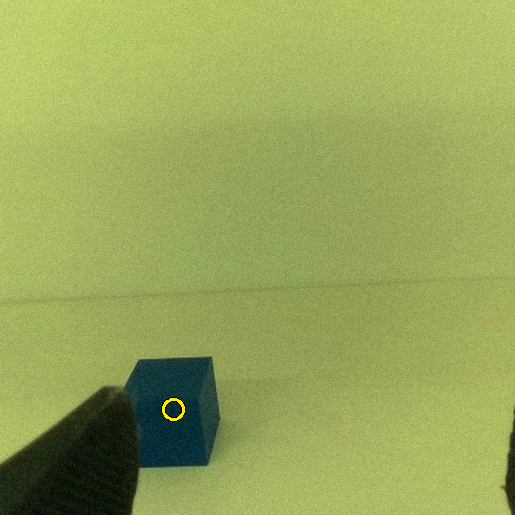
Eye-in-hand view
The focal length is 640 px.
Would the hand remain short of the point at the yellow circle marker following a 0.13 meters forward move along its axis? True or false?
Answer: true
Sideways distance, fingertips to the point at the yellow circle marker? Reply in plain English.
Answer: Roughly 0.076 meters left for the point at the yellow circle marker.
